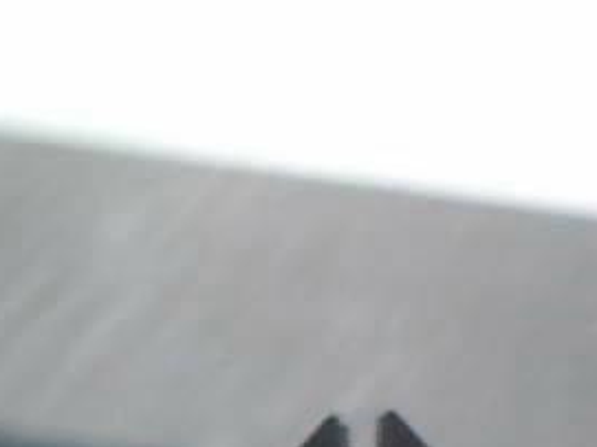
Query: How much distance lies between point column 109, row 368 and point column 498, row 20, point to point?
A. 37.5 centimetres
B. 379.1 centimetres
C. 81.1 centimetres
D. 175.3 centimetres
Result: A
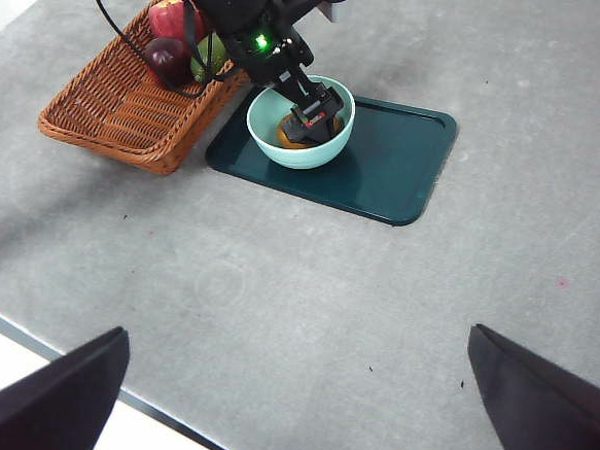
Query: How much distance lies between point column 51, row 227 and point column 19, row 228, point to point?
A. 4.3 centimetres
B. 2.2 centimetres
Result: A
